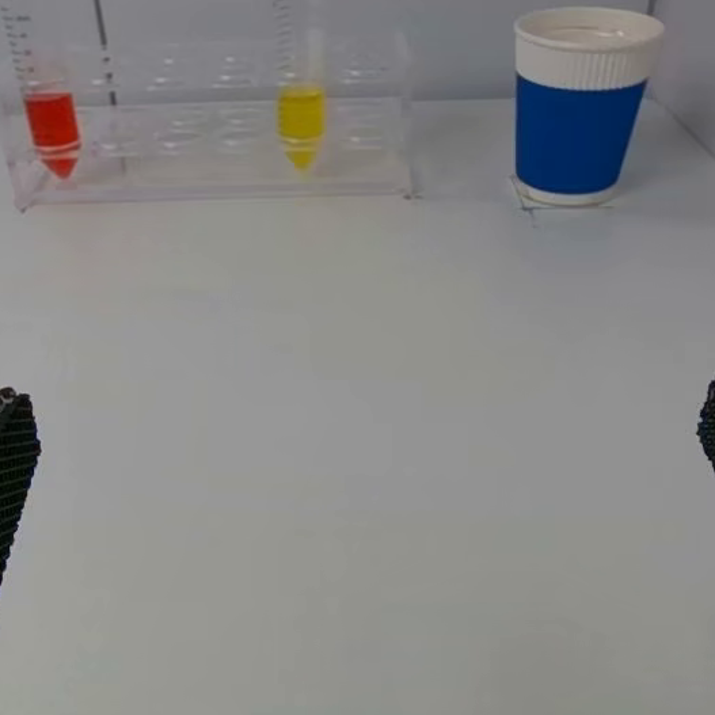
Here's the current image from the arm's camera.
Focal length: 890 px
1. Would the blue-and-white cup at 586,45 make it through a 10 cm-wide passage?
Yes.
